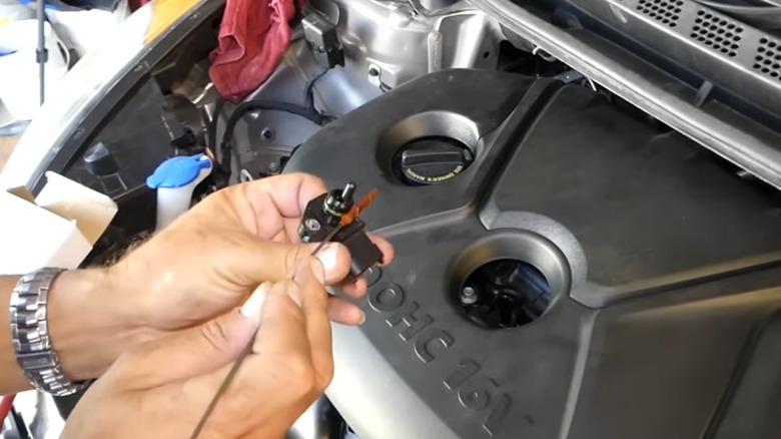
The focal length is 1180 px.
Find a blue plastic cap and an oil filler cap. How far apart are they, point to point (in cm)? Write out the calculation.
Blue plastic cap: at (178, 171), depth: about 91.2 cm
Oil filler cap: at (433, 160), depth: about 82.4 cm
Gap in the image plane: about 19.4 cm
Depth gap = 91.2 - 82.4 = 8.8 cm
Total distance = sqrt(gap in the image plane^2 + depth gap^2) = sqrt(19.4^2 + 8.8^2) = 21.3 cm
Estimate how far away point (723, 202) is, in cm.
76.3
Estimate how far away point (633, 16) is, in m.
0.764
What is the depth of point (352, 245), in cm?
69.3
